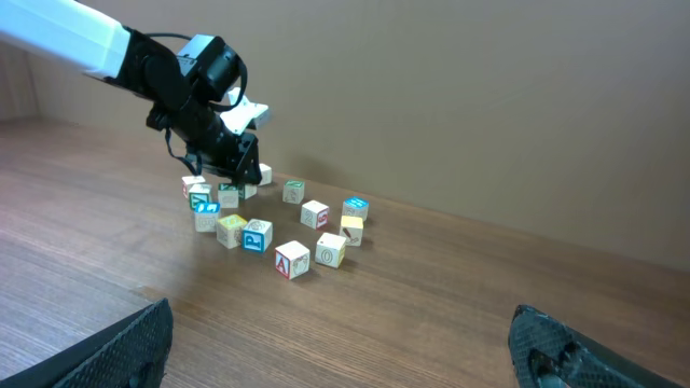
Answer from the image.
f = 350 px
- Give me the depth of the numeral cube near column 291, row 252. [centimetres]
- 40.1 centimetres.
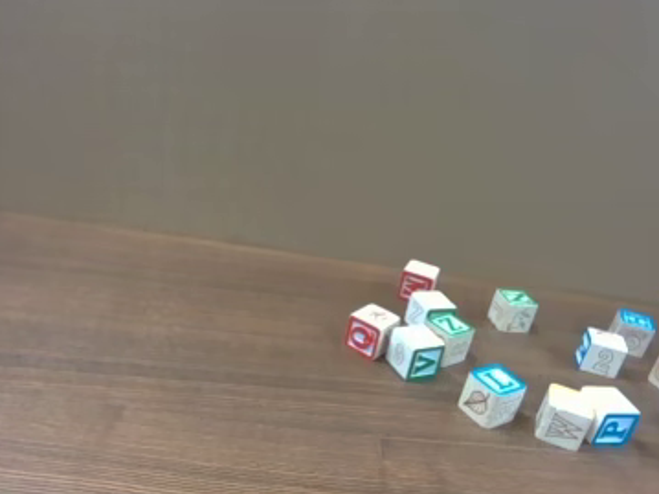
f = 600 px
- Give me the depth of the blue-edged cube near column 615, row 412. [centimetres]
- 40.5 centimetres.
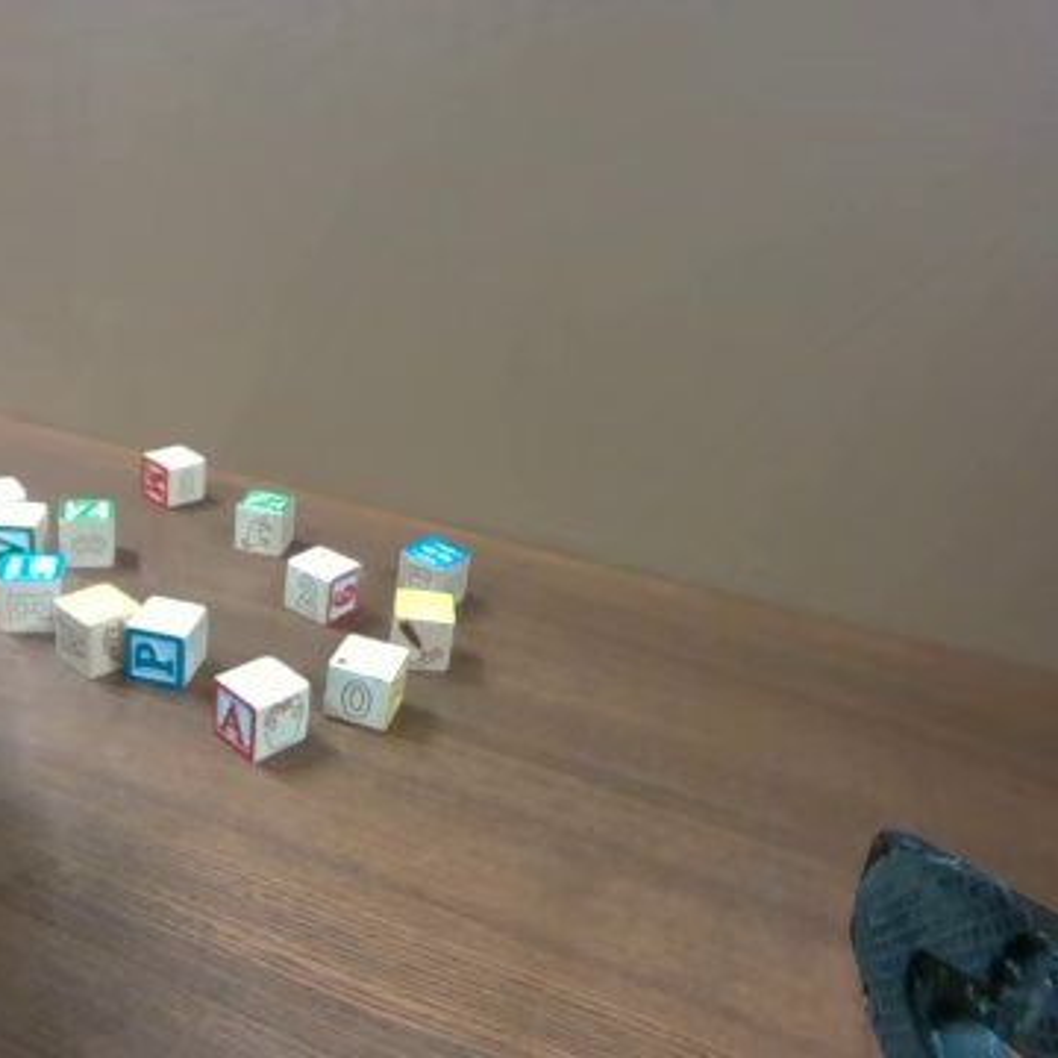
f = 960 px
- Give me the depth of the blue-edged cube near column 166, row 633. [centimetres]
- 43.4 centimetres.
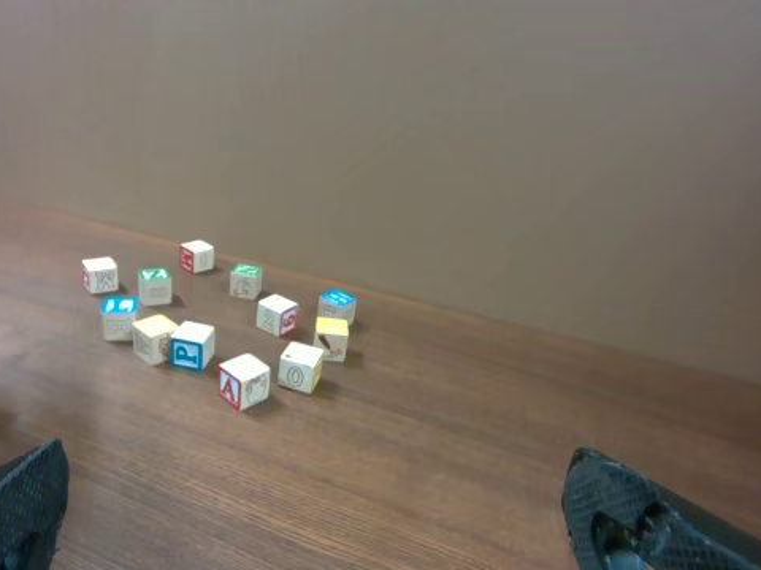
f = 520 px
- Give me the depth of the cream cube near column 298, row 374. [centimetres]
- 42.6 centimetres.
